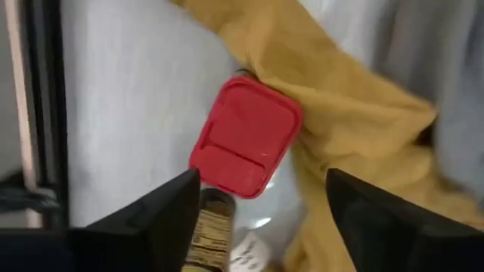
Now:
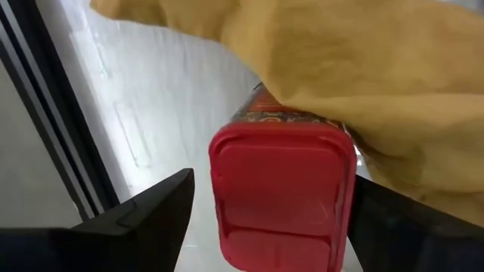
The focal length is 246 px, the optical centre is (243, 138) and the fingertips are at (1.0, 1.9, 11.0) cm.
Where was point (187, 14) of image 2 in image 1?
[200, 5]
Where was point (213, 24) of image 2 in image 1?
[219, 20]
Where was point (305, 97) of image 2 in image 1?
[277, 80]
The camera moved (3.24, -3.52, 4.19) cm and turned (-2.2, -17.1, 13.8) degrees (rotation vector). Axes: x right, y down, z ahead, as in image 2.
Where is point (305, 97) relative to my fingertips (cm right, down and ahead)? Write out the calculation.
In image 1: (277, 80)
Lens distortion: small
Without the rotation = (277, 80) rotated by (2.2, 17.1, -13.8) degrees = (339, 48)
Shift in y = 48 - 97 = -49 px
Pixels from centre = 48 - 138 = -90 px
Depth = (focal length · move down - pixels from centre · move ahead) / shift = (246 · (-3.52) - (-90) · 4.19) / (-49) = (-865.92 - (-377.1)) / (-49) = -488.82 / (-49) = 10.0 cm
Right of the camera = (x - centre x) · depth / focal length = (305 - 243) · 10.0 / 246 = 2.5 cm
Down from the camera = (y - centre y) · depth / focal length = (97 - 138) · 10.0 / 246 = -1.7 cm
From the fingertips = (right, down, depth) - fingertips = (2.5, -1.7, 10.0) - (1.0, 1.9, 11.0) = (1.5, -3.6, -1.0) cm
Is that point where the fingertips would close? no
